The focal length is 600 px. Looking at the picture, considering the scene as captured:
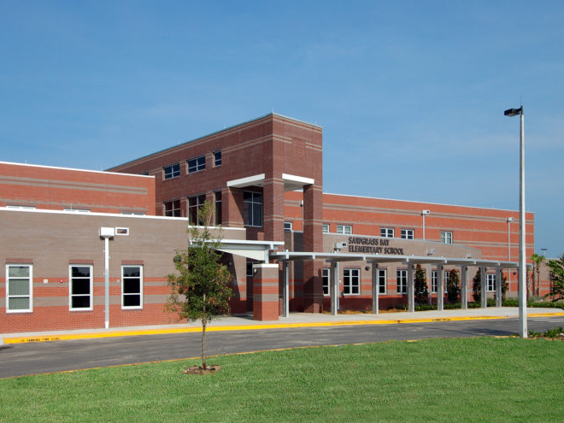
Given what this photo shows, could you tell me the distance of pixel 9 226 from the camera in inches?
987

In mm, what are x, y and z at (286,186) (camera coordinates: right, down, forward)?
(307, -1610, 38687)

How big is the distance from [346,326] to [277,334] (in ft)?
19.0

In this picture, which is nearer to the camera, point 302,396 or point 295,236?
point 302,396

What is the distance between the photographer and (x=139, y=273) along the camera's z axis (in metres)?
28.2

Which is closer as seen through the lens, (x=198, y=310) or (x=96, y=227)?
(x=198, y=310)

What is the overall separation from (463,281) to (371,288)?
6884mm

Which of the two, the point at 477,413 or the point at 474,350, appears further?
the point at 474,350

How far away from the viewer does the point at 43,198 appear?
124ft

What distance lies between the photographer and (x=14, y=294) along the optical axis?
82.1ft

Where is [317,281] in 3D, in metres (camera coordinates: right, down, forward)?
(2.24, 4.43, 37.58)

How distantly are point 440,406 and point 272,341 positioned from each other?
10.6 m

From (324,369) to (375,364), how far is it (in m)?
1.31

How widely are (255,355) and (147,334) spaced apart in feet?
32.8

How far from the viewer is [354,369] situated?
13001 mm

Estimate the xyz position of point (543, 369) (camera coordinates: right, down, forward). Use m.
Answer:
(5.92, 3.57, 13.44)

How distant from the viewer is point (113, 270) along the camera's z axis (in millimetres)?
27409

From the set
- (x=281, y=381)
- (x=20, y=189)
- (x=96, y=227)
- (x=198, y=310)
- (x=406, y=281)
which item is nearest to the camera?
(x=281, y=381)

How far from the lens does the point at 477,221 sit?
206ft

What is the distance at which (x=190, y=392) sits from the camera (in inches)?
445

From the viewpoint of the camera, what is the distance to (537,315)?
1498 inches

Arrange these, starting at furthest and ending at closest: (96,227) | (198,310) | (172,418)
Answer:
1. (96,227)
2. (198,310)
3. (172,418)

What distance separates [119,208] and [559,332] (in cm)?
3003
